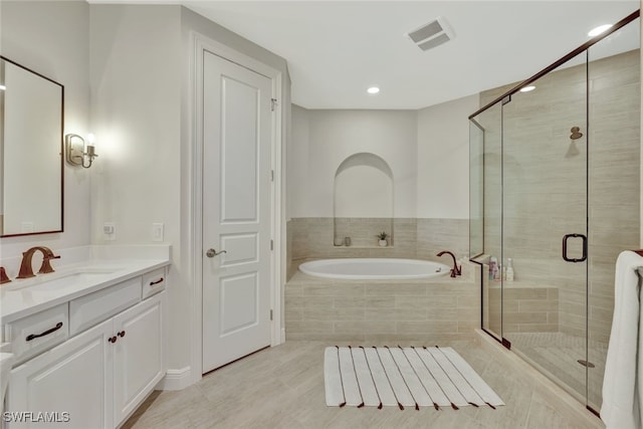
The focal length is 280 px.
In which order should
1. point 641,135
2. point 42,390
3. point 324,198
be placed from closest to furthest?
point 42,390 → point 641,135 → point 324,198

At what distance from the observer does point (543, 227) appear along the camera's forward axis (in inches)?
98.9

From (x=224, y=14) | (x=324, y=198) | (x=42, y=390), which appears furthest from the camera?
(x=324, y=198)

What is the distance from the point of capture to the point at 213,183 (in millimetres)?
2135

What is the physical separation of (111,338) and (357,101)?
343 centimetres

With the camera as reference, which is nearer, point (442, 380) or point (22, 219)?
point (22, 219)

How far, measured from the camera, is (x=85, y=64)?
191 cm

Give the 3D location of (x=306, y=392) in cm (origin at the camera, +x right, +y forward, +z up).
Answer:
(-10, 195, -122)

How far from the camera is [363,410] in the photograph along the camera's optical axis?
176 centimetres

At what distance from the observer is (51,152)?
1.67 metres

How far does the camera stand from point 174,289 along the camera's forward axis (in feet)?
6.44

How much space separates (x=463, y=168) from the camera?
356cm

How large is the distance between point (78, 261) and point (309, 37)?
7.59ft

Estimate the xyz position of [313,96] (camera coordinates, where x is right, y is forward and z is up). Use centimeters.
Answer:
(-9, 352, 146)

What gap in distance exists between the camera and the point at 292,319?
8.89ft

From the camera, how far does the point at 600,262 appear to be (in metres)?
1.95

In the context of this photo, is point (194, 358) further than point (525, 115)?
No

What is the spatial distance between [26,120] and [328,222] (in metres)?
3.07

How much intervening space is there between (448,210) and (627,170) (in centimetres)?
201

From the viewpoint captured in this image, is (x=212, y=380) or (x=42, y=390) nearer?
(x=42, y=390)

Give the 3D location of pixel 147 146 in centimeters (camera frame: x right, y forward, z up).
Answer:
(-119, 194, 47)

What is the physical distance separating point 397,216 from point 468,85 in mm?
1802

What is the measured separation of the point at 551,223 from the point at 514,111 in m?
1.08
